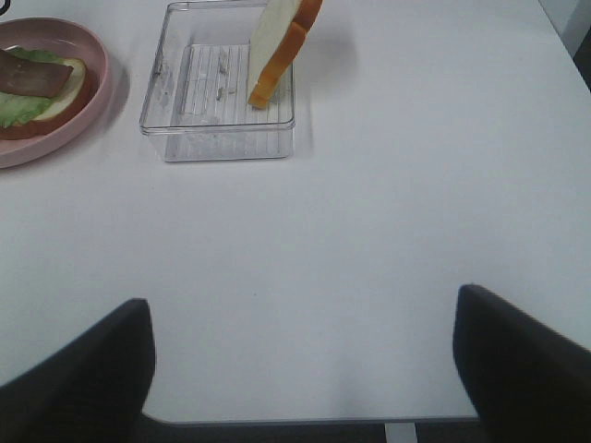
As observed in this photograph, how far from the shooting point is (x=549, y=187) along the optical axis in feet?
1.33

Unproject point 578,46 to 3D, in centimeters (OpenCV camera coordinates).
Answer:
(33.1, -18.6, 54.6)

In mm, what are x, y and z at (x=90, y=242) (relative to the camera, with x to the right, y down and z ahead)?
(-169, 31, 386)

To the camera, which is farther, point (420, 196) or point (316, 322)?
point (420, 196)

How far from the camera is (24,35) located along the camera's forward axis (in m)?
0.52

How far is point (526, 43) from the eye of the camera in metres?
0.52

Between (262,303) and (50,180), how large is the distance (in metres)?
0.23

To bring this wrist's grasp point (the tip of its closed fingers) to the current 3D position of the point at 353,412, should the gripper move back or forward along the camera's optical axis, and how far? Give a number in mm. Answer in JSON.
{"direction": "forward", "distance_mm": 185}

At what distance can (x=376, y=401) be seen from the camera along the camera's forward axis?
310 millimetres

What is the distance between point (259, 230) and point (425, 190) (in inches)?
5.88

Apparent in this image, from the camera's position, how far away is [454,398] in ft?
1.01

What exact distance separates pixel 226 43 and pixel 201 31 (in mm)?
30

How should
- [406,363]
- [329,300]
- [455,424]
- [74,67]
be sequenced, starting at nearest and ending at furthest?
[455,424] < [406,363] < [329,300] < [74,67]

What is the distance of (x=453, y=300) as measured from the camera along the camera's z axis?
1.140 ft

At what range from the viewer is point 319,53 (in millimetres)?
517

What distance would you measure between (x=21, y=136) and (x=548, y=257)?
1.563ft

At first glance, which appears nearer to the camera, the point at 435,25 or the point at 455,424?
the point at 455,424

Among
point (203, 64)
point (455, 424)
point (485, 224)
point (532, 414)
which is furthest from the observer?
point (203, 64)

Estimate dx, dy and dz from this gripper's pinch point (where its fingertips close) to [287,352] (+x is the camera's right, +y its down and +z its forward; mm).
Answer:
(-6, 73, 209)

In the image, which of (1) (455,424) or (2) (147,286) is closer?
(1) (455,424)

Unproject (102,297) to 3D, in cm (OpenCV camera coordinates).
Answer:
(-14.8, 7.1, 35.7)

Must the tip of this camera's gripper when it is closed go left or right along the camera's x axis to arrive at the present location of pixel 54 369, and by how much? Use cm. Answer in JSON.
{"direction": "left", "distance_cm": 4.4}

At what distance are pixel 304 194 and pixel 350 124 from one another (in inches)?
3.78

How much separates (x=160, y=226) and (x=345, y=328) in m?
0.18

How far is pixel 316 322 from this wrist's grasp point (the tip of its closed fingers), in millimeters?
228

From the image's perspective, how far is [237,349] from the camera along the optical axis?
33.1 cm

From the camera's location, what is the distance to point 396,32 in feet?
1.75
